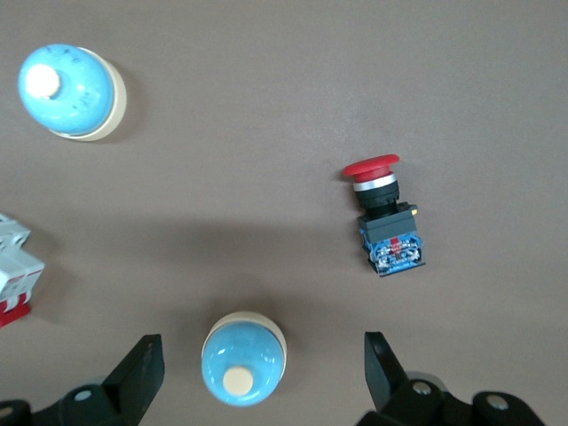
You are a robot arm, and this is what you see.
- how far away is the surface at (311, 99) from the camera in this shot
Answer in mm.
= 248
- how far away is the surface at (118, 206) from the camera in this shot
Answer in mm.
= 259
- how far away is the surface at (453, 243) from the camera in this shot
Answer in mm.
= 255
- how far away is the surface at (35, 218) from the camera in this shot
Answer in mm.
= 261
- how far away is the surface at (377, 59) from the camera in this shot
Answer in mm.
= 244
